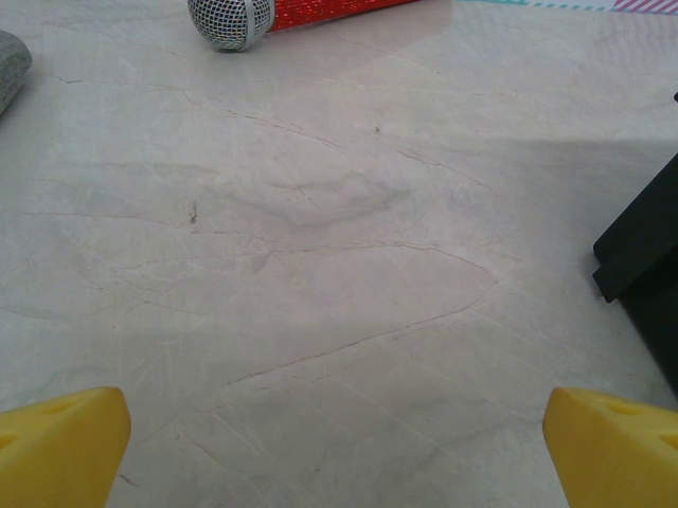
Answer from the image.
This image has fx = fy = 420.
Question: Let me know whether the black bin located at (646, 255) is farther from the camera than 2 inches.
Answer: Yes

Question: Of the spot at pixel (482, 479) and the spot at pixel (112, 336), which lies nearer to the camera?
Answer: spot at pixel (482, 479)

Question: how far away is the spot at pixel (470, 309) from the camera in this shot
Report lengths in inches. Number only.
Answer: 6.7

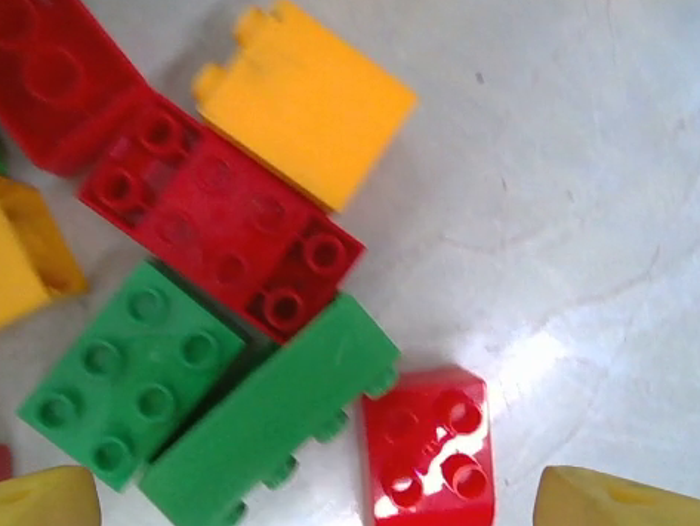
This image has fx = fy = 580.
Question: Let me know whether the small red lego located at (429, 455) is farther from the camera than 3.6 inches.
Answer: Yes

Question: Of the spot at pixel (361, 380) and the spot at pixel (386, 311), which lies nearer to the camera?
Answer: spot at pixel (361, 380)

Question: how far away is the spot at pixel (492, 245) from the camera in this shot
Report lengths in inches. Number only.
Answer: 6.6

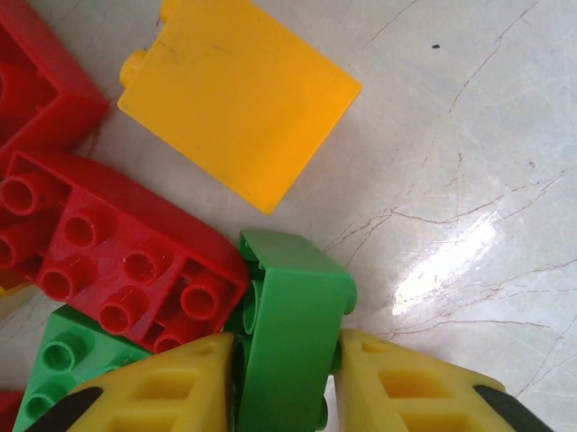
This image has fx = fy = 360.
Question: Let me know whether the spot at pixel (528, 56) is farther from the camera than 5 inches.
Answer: No

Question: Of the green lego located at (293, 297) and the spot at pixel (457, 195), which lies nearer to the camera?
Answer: green lego located at (293, 297)

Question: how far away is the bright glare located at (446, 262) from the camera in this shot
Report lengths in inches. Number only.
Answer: 4.0

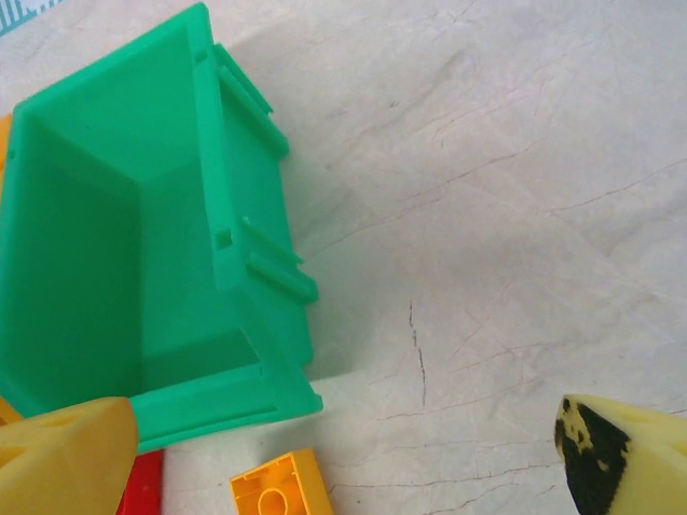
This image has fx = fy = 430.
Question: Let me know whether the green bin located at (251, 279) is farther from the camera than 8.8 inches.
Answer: No

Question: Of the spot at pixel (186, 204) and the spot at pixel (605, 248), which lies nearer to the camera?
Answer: spot at pixel (605, 248)

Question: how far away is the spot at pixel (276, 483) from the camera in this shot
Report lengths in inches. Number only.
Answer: 6.7

